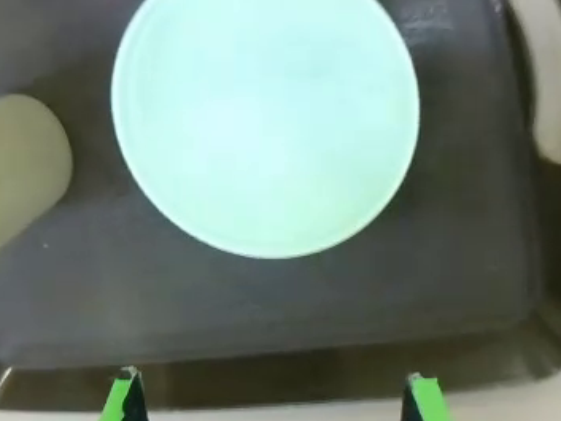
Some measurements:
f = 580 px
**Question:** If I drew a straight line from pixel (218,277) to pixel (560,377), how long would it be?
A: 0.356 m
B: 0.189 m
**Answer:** B

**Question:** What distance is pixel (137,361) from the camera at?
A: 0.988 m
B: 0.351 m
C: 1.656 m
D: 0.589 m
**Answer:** B

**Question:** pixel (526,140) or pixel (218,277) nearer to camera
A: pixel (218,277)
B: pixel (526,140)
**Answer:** B

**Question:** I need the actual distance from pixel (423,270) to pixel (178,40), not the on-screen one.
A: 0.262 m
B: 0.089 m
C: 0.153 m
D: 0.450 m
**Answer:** C

